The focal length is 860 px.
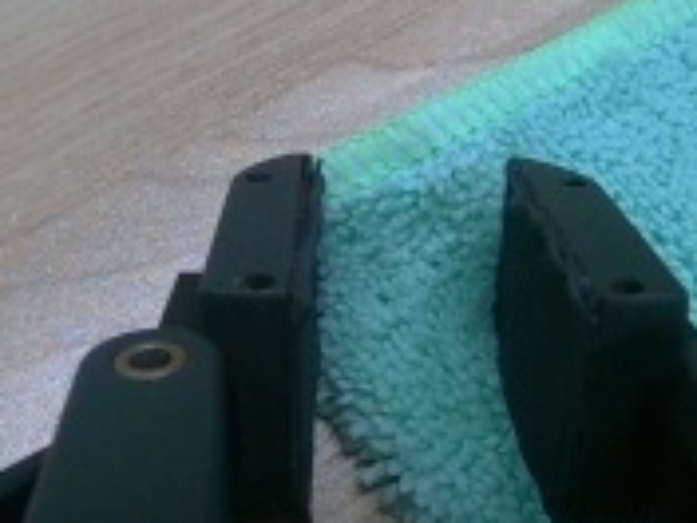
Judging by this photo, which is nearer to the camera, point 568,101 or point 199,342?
point 199,342

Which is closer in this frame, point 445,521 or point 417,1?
point 445,521

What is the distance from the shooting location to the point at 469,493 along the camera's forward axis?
9.4 centimetres

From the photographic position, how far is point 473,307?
102 mm

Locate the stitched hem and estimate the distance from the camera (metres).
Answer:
(619, 41), 0.122 metres

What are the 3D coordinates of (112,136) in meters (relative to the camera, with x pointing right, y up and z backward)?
(-0.032, 0.017, -0.117)

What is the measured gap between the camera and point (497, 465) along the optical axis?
96 mm

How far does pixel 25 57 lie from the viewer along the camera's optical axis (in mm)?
120

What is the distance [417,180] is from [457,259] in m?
0.01

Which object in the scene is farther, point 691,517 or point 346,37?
point 346,37

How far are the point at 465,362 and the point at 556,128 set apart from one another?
0.04 m

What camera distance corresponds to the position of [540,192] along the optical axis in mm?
91

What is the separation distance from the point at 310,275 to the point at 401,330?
0.76 inches

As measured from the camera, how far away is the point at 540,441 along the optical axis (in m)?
0.09

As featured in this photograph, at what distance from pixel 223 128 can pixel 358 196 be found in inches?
1.06

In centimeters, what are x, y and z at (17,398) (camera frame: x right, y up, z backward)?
(-4.0, -1.6, -10.3)

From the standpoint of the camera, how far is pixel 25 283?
108 mm

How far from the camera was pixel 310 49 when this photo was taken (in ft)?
0.42
